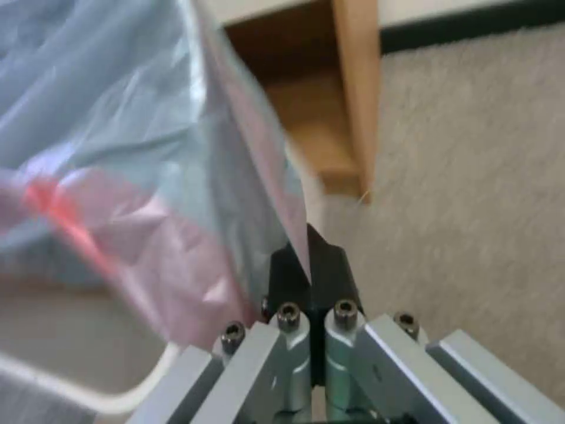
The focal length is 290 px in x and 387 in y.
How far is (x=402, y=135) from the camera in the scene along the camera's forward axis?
1.865ft

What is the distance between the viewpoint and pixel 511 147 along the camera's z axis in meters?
0.49

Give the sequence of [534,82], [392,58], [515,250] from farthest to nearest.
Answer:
1. [392,58]
2. [534,82]
3. [515,250]

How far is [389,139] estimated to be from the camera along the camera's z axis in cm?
57.4

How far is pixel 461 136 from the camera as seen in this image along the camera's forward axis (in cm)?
52.6

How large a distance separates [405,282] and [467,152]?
0.744 feet

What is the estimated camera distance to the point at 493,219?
443 millimetres

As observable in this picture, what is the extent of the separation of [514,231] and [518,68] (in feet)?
0.95

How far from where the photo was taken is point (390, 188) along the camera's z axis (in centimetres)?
52.4

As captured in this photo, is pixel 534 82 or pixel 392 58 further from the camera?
pixel 392 58

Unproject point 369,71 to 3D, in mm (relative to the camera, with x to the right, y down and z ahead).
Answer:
(163, -199, 532)

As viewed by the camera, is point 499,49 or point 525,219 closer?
point 525,219

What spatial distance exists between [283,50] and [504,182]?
488 millimetres

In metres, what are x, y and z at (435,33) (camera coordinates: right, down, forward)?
(0.355, -0.311, 0.651)

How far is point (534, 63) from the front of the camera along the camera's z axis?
546 mm

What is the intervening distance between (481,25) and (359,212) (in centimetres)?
43.8

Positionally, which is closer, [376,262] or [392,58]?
[376,262]

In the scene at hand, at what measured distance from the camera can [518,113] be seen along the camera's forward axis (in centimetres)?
51.1

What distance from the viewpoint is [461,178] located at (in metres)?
0.49

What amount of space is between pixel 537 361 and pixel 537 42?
489 millimetres

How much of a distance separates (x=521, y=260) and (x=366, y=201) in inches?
9.15

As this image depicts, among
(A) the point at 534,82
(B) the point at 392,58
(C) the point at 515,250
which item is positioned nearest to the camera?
(C) the point at 515,250

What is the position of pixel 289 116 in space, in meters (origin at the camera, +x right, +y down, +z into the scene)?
(0.015, -0.143, 0.564)
